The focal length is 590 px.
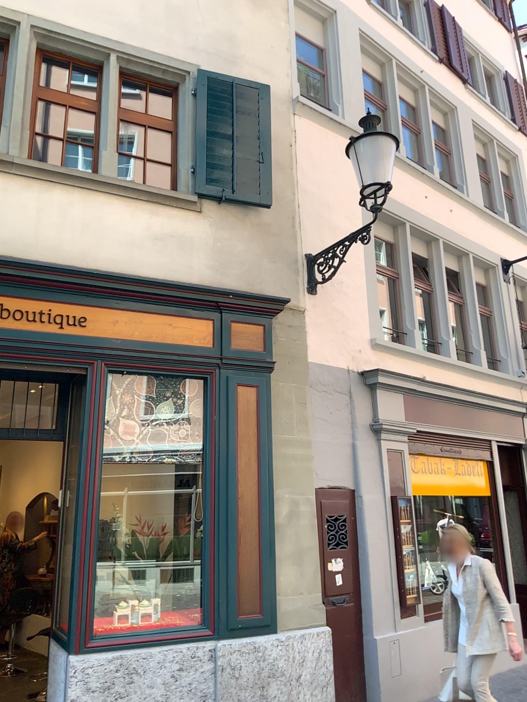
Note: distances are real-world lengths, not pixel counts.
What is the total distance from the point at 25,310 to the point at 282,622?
3166 millimetres

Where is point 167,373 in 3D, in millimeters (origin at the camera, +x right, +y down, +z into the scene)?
(-812, 200, 4902)

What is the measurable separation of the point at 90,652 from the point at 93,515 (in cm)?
92

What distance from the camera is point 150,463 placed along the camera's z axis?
15.9 ft

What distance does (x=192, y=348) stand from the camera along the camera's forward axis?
498 cm

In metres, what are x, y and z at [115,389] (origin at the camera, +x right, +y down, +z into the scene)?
(-1.21, 0.33, 4.76)

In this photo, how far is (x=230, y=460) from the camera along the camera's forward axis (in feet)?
15.8

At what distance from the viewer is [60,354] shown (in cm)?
451

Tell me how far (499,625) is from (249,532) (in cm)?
199

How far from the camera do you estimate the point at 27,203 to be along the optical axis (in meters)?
4.70

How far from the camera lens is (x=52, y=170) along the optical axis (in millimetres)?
4848

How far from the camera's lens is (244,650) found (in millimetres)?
4445

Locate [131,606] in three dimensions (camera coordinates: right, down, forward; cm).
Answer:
(-105, 203, 464)

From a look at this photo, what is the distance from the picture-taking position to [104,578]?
460cm

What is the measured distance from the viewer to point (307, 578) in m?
4.90

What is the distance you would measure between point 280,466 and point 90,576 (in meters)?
1.70

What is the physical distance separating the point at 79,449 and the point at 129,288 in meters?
1.34
